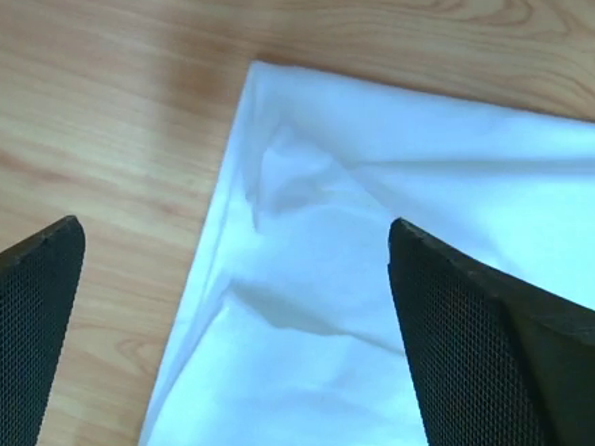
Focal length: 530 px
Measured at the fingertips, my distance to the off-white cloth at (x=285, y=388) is 6.3 inches.
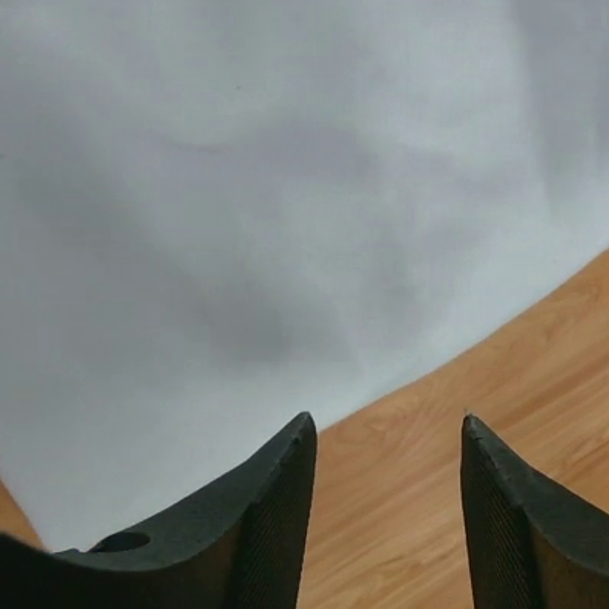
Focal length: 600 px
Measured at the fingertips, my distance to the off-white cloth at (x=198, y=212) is 3.1 inches.
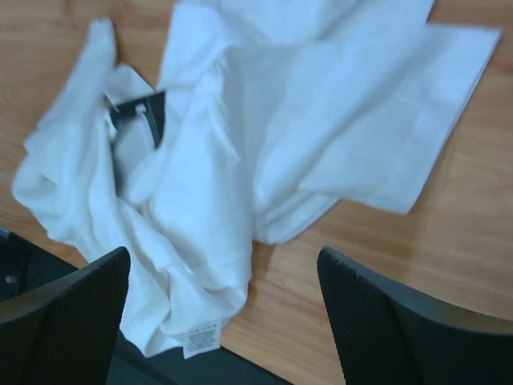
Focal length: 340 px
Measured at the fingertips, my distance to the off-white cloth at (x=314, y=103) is 5.4 inches.
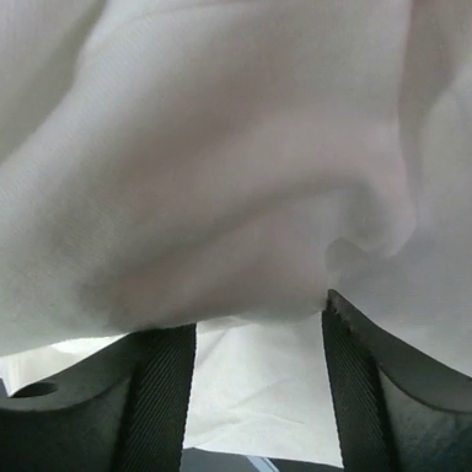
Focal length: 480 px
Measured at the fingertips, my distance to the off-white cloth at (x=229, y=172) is 2.4 inches.
